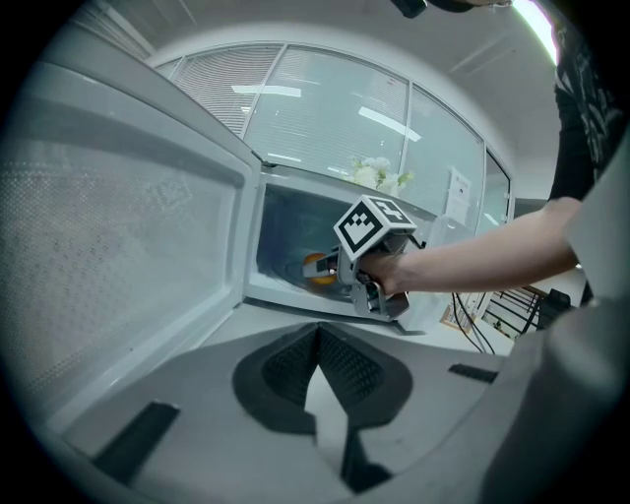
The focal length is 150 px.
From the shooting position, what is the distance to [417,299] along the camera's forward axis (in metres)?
0.253

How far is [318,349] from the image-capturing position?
0.323 feet

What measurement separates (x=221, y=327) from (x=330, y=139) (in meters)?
1.065

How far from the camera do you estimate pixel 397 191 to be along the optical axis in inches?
12.07

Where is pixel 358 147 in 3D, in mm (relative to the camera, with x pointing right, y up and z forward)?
(279, 683, 836)

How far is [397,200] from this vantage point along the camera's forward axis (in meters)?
0.234

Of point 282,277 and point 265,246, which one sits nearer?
point 282,277

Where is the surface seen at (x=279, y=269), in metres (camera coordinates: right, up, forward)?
(-0.090, -0.043, 0.353)

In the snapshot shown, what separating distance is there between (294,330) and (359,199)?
17.1 cm

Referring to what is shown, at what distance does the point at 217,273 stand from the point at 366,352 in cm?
19.3

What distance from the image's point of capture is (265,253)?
0.396m

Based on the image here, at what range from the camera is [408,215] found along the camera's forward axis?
0.241m

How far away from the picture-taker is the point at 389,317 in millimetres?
178

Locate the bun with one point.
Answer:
[323, 280]

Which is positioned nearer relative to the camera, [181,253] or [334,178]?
[181,253]

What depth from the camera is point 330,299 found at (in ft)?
0.888

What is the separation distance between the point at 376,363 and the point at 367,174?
34.8cm
